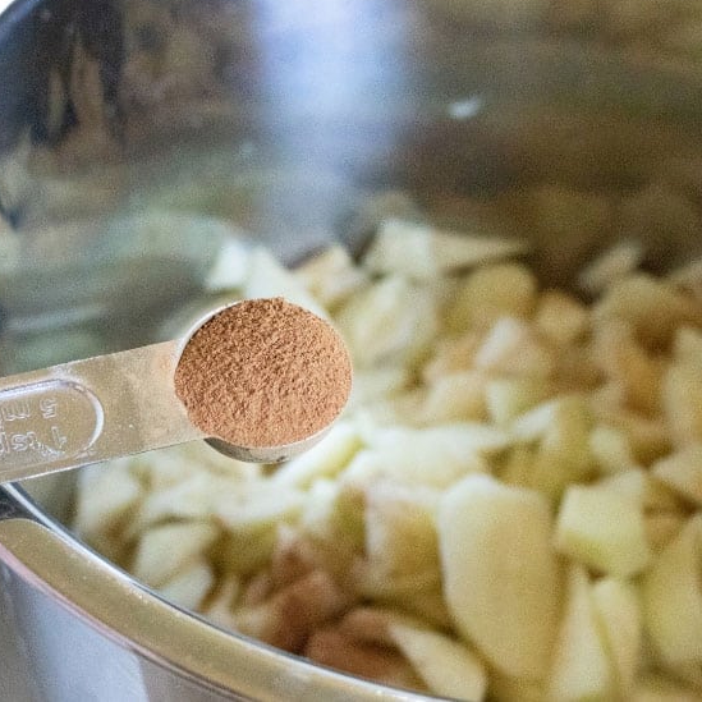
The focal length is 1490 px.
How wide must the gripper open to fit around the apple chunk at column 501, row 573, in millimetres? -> I'd put it at 23 mm.
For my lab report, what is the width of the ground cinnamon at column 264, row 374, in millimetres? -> That'd be about 28 mm.
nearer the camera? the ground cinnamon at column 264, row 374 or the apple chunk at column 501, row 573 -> Looks like the ground cinnamon.
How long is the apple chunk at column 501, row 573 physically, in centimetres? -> I'd guess 4.1 cm.
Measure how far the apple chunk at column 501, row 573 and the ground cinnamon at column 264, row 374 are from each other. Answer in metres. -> 0.086 m
